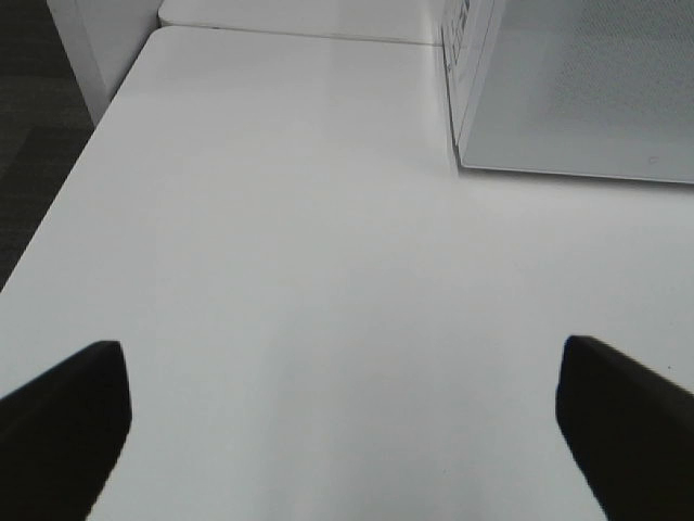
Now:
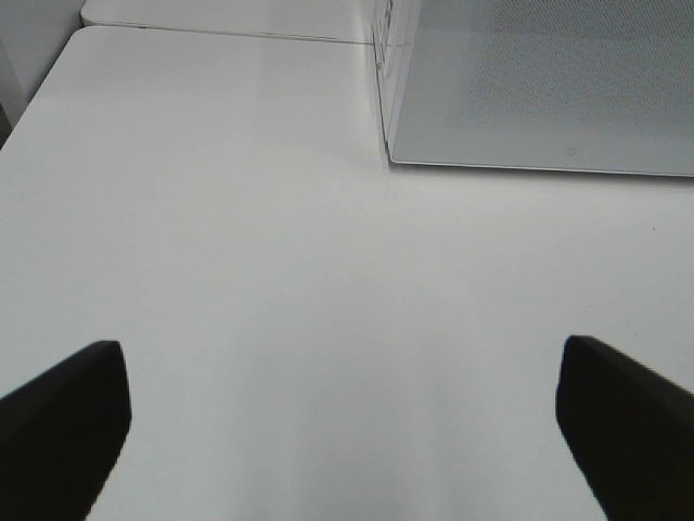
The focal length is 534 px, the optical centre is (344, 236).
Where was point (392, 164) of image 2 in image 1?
[461, 169]
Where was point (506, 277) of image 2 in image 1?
[584, 290]
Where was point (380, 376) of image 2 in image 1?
[449, 386]
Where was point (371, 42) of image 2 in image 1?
[440, 44]
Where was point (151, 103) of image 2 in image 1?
[224, 103]
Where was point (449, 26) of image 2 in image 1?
[534, 28]
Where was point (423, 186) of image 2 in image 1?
[495, 192]
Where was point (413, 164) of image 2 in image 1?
[484, 169]
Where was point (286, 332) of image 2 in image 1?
[354, 336]
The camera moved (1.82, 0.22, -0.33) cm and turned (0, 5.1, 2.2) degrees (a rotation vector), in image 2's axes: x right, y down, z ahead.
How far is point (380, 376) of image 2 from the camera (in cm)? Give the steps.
Match in image 1: (449, 386)
Lens distortion: small
Without the rotation = (449, 386) rotated by (0, -5.1, -2.2) degrees = (406, 381)
Shift in x = 406 - 380 = 26 px
Pixels from centre = 406 - 344 = 62 px
Depth = (focal length * move right - pixels from centre * move ahead) / shift = (534 * 1.82 - 62 * (-0.33)) / 26 = (971.88 - (-20.46)) / 26 = 992.34 / 26 = 38.2 cm
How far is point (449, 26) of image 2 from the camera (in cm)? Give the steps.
Match in image 1: (534, 28)
Lens distortion: small
Without the rotation = (534, 28) rotated by (0, -5.1, -2.2) degrees = (474, 27)
Shift in x = 474 - 449 = 25 px
Pixels from centre = 474 - 344 = 130 px
Depth = (focal length * move right - pixels from centre * move ahead) / shift = (534 * 1.82 - 130 * (-0.33)) / 25 = (971.88 - (-42.9)) / 25 = 1014.78 / 25 = 40.6 cm
